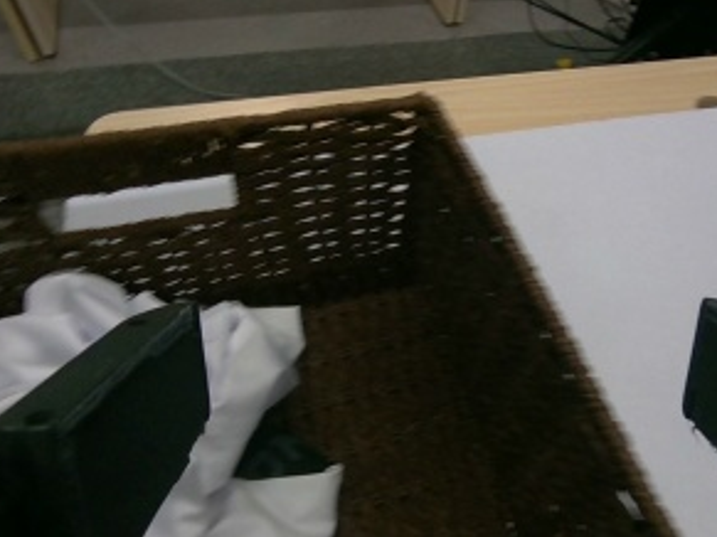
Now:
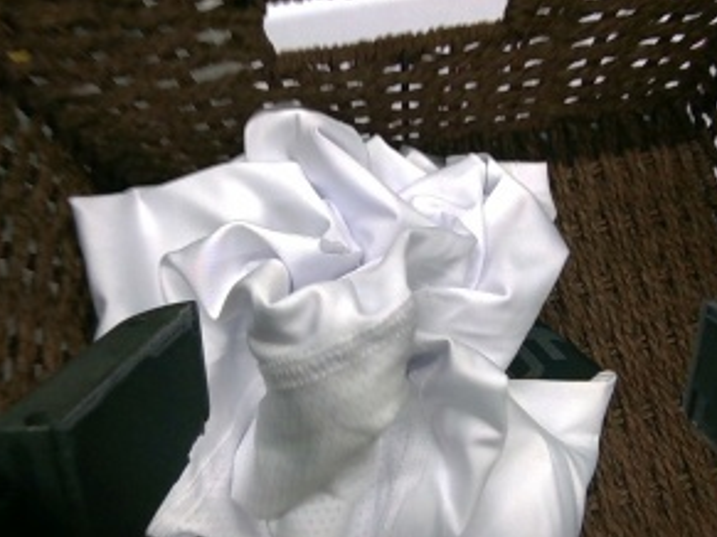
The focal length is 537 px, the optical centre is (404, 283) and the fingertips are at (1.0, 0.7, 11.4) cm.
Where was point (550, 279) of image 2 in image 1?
[264, 389]
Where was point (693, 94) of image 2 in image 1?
[409, 252]
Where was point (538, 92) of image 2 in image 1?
[286, 254]
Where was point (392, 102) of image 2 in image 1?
[166, 266]
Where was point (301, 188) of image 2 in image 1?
[67, 333]
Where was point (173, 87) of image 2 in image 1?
out of view
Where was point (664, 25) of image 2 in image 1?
[360, 207]
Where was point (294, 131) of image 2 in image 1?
[63, 291]
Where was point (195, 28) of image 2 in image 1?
out of view
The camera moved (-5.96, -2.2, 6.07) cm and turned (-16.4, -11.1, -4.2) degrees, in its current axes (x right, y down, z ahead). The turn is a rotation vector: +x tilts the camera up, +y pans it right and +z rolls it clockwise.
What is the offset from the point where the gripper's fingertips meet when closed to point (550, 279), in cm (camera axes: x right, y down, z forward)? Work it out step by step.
Match in image 1: (264, 389)
Lens distortion: small
Without the rotation = (264, 389) rotated by (16.4, 11.1, 4.2) degrees = (371, 226)
Disparity in x = 371 - 550 = -179 px
Pixels from centre = 371 - 404 = -33 px
Depth = (focal length × move right - pixels from centre × move ahead) / disparity = (537 × (-5.96) - (-33) × 6.07) / (-179) = (-3200.52 - (-200.31)) / (-179) = -3000.21 / (-179) = 16.8 cm
Right of the camera = (x - centre x) × depth / focal length = (550 - 404) × 16.8 / 537 = 4.6 cm
Down from the camera = (y - centre y) × depth / focal length = (279 - 283) × 16.8 / 537 = -0.1 cm
From the fingertips = (right, down, depth) - fingertips = (4.6, -0.1, 16.8) - (1.0, 0.7, 11.4) = (3.6, -0.8, 5.4) cm
Between the fingers? no
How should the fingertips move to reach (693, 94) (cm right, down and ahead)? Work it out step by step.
Match in image 1: (409, 252)
Lens distortion: small
Without the rotation = (409, 252) rotated by (16.4, 11.1, 4.2) degrees = (527, 92)
Disparity in x = 527 - 693 = -166 px
Pixels from centre = 527 - 404 = 123 px
Depth = (focal length × move right - pixels from centre × move ahead) / disparity = (537 × (-5.96) - 123 × 6.07) / (-166) = (-3200.52 - 746.61) / (-166) = -3947.13 / (-166) = 23.8 cm
Right of the camera ≈ 12.9 cm
Down from the camera ≈ -8.5 cm
From the fingertips = (right, down, depth) - fingertips = (12.9, -8.5, 23.8) - (1.0, 0.7, 11.4) = (11.9, -9.2, 12.4) cm
Between the fingers? no
